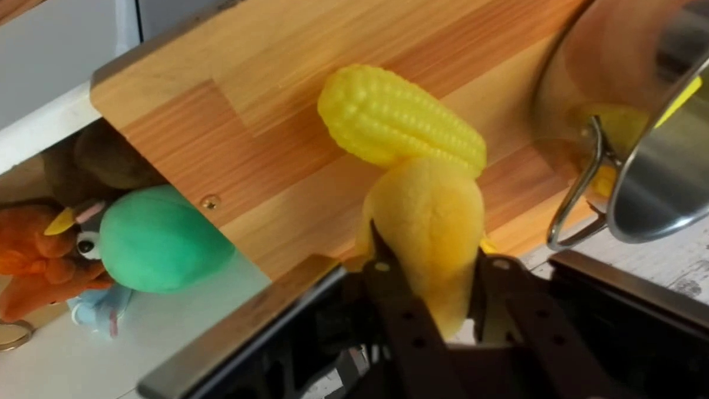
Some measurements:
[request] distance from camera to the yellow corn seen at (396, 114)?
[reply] 16.1 centimetres.
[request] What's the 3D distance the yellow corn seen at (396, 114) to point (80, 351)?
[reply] 26.8 centimetres.
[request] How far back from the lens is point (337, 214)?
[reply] 21.7 centimetres.
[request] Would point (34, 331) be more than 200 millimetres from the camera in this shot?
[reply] Yes.
